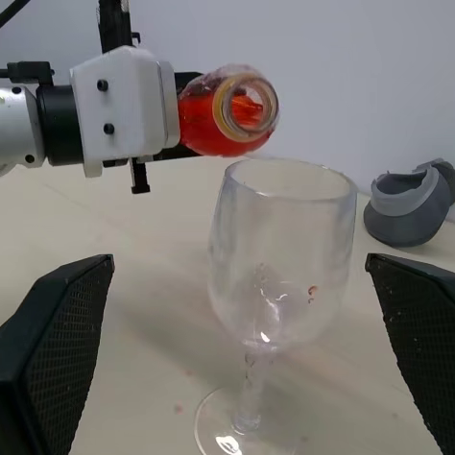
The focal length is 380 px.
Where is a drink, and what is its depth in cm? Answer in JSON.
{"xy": [213, 129], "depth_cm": 19.1}
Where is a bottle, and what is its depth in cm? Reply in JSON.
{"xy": [227, 111], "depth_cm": 18.5}
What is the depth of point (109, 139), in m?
0.183
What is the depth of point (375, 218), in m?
0.474
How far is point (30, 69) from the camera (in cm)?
20.6
